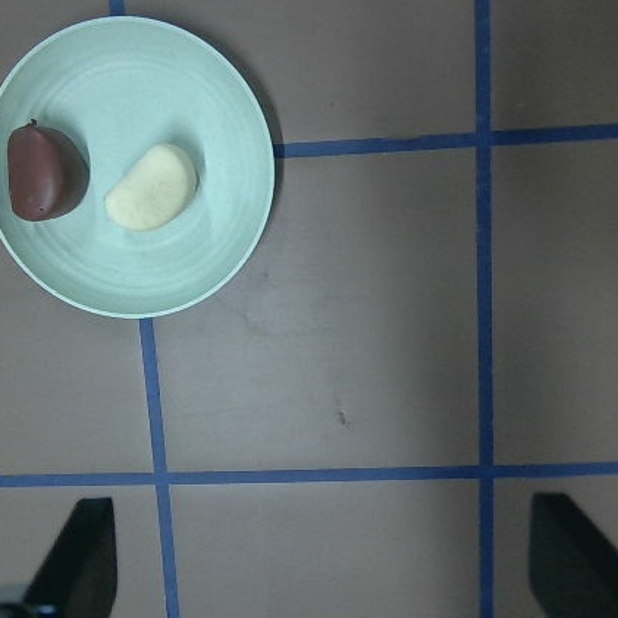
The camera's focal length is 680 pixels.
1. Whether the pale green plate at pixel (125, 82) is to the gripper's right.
No.
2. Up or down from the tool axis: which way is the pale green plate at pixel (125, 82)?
Up.
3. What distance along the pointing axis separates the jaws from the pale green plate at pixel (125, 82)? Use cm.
32.5 cm.
